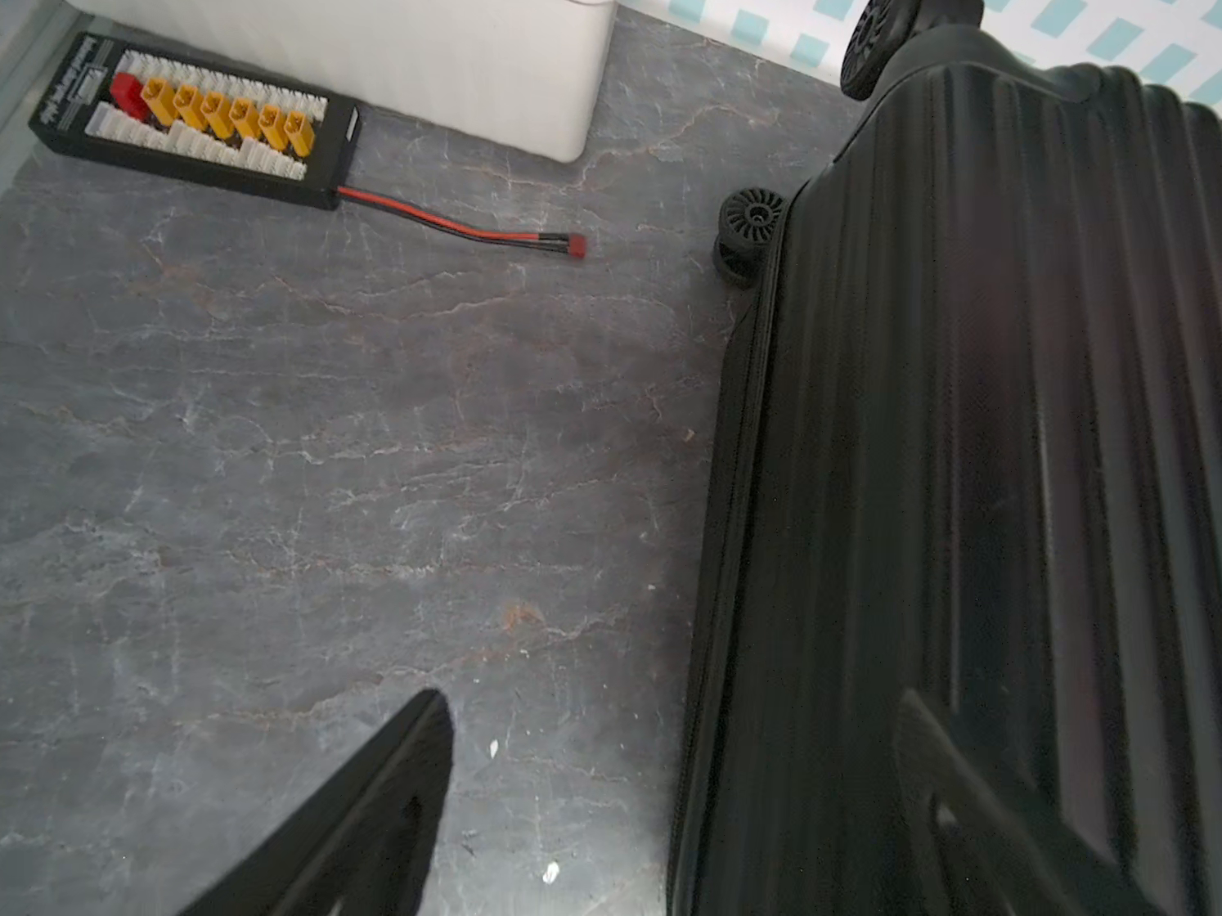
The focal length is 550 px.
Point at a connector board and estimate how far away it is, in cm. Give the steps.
Location: (134, 106)
Opposite edges: (181, 179), (209, 64)
Span in the image = sqrt((209 - 181)^2 + (179 - 64)^2) = 118 px
Real span: about 6.9 cm
Distance from the camera = focal length * real span / span in the image = 550 * 6.9 / 118 = 32.2 cm
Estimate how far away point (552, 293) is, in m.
0.351
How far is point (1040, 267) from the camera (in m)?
0.148
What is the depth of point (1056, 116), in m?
0.171
